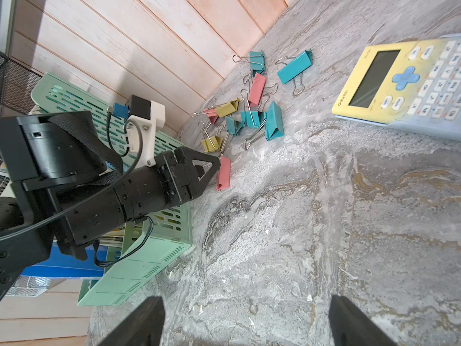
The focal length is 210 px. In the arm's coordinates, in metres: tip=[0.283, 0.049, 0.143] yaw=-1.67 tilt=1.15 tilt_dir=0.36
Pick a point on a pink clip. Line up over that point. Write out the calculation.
Pink clip: pixel (223, 176)
Spot straight below the gripper: (360, 309)
Error right in the picture ≈ -0.184 m
Error up in the picture ≈ 0.192 m
Picture right, in the arm's axes = (cos(yaw), sin(yaw)) = (cos(-1.67), sin(-1.67)) = (-0.099, -0.995)
Picture up, in the arm's axes = (-sin(yaw), cos(yaw)) = (0.995, -0.099)
Move = error right * picture right + error up * picture up = -0.184 * (-0.099, -0.995) + 0.192 * (0.995, -0.099) = (0.209, 0.164) m
New position = tip + move = (0.283, 0.049) + (0.209, 0.164) = (0.492, 0.213) m
Distance to move = sqrt(0.209^2 + 0.164^2) = 0.266 m
Lined up already (within 0.02 m)? 0.266 >= 0.02, so no
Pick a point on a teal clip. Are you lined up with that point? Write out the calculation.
Teal clip: pixel (273, 128)
Spot straight below the gripper: (360, 309)
Error right in the picture ≈ -0.062 m
Error up in the picture ≈ 0.214 m
Picture right, in the arm's axes = (cos(yaw), sin(yaw)) = (cos(-1.67), sin(-1.67)) = (-0.099, -0.995)
Picture up, in the arm's axes = (-sin(yaw), cos(yaw)) = (0.995, -0.099)
Move = error right * picture right + error up * picture up = -0.062 * (-0.099, -0.995) + 0.214 * (0.995, -0.099) = (0.219, 0.041) m
New position = tip + move = (0.283, 0.049) + (0.219, 0.041) = (0.502, 0.090) m
Distance to move = sqrt(0.219^2 + 0.041^2) = 0.223 m
Lined up (within 0.02 m)? 0.223 >= 0.02, so no
